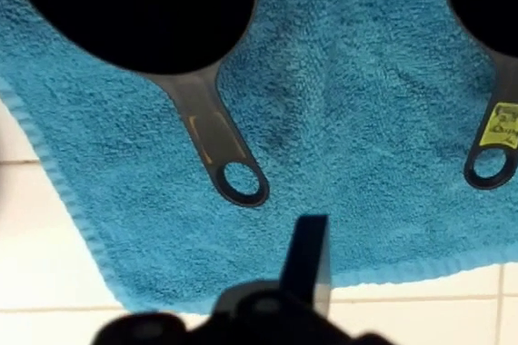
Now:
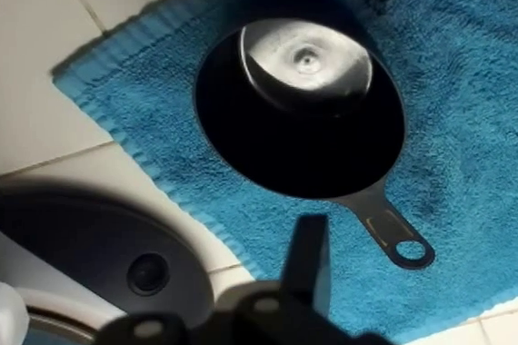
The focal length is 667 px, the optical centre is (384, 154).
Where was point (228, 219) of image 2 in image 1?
[30, 93]
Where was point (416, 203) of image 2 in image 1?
[266, 132]
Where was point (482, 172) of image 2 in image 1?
[349, 110]
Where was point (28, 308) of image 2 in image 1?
out of view
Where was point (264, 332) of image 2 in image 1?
on the gripper
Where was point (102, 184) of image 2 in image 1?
out of view
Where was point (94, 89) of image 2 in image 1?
out of view
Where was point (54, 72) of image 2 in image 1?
out of view
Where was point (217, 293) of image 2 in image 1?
[1, 192]
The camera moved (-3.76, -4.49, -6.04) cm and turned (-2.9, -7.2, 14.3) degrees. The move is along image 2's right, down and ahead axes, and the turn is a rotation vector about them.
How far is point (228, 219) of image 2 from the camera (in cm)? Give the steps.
In image 1: (30, 93)
Lens distortion: small
Corrected for the turn = (30, 93) rotated by (2.9, 7.2, -14.3) degrees = (122, 138)
Disparity in x = 122 - 228 = -106 px
Pixels from centre = 122 - 384 = -262 px
Depth = (focal length × move right - pixels from centre × move ahead) / disparity = (667 × (-3.76) - (-262) × (-6.04)) / (-106) = (-2507.92 - 1582.48) / (-106) = -4090.4 / (-106) = 38.6 cm
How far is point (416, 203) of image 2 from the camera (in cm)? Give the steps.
In image 1: (266, 132)
Lens distortion: small
Corrected for the turn = (266, 132) rotated by (2.9, 7.2, -14.3) degrees = (344, 118)
Disparity in y = 118 - 203 = -85 px
Pixels from centre = 118 - 154 = -36 px
Depth = (focal length × move down - pixels from centre × move ahead) / disparity = (667 × (-4.49) - (-36) × (-6.04)) / (-85) = (-2994.83 - 217.44) / (-85) = -3212.27 / (-85) = 37.8 cm
